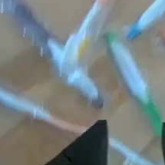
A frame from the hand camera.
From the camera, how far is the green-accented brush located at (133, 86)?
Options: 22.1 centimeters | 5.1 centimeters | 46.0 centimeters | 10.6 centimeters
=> 22.1 centimeters
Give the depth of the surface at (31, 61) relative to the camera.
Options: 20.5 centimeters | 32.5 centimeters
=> 20.5 centimeters
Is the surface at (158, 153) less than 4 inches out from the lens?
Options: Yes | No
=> No
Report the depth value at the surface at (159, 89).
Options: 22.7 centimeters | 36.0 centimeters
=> 22.7 centimeters
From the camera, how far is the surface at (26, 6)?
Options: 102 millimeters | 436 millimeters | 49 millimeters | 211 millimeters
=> 211 millimeters
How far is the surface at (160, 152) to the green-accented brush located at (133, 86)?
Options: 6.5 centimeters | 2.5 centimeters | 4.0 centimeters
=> 6.5 centimeters
